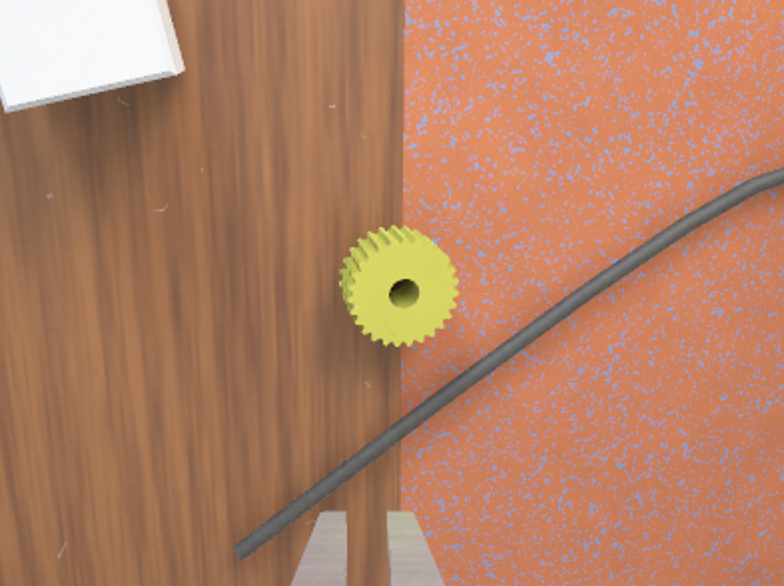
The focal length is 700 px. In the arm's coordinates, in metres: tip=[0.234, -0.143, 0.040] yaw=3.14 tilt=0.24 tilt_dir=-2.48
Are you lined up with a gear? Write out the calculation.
Gear: at (409, 299)
Going straight down, the gripper lands at: (309, 335)
Error right in the image ≈ 0.026 m
Error up in the image ≈ 0.011 m
Image right, in the arm's axes = (cos(yaw), sin(yaw)) = (cos(3.14), sin(3.14)) = (-1.000, 0.002)
Image up, in the arm's axes = (-sin(yaw), cos(yaw)) = (-0.002, -1.000)
Move = error right × image right + error up × image up = 0.026 × (-1.000, 0.002) + 0.011 × (-0.002, -1.000) = (-0.026, -0.011) m
New position = tip + move = (0.234, -0.143) + (-0.026, -0.011) = (0.208, -0.154) m
Distance to move = √((-0.026)² + (-0.011)²) = 0.028 m
Lined up (within 0.02 m)? 0.028 ≥ 0.02, so no
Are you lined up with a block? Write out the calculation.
Block: at (66, 2)
Going straight down, the gripper lands at: (309, 335)
Error right in the image ≈ -0.047 m
Error up in the image ≈ 0.086 m
Image right, in the arm's axes = (cos(yaw), sin(yaw)) = (cos(3.14), sin(3.14)) = (-1.000, 0.002)
Image up, in the arm's axes = (-sin(yaw), cos(yaw)) = (-0.002, -1.000)
Move = error right × image right + error up × image up = -0.047 × (-1.000, 0.002) + 0.086 × (-0.002, -1.000) = (0.047, -0.086) m
New position = tip + move = (0.234, -0.143) + (0.047, -0.086) = (0.281, -0.229) m
Distance to move = √(0.047² + (-0.086)²) = 0.098 m
Lined up (within 0.02 m)? 0.098 ≥ 0.02, so no
